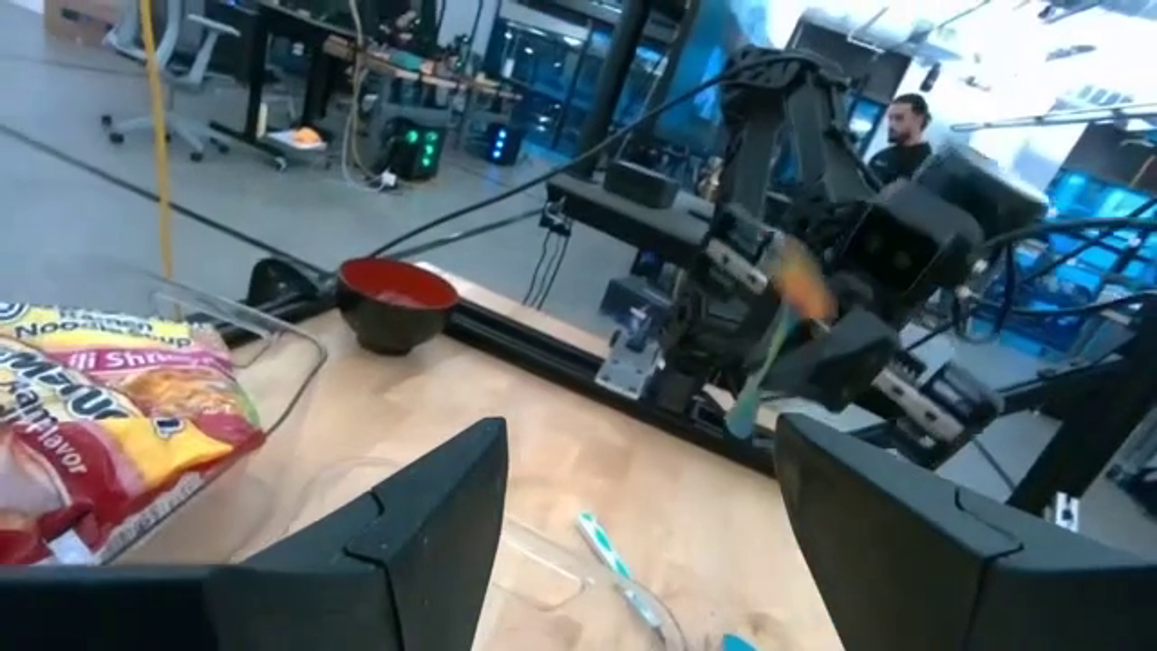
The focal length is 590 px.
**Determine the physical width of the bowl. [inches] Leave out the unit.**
3.9

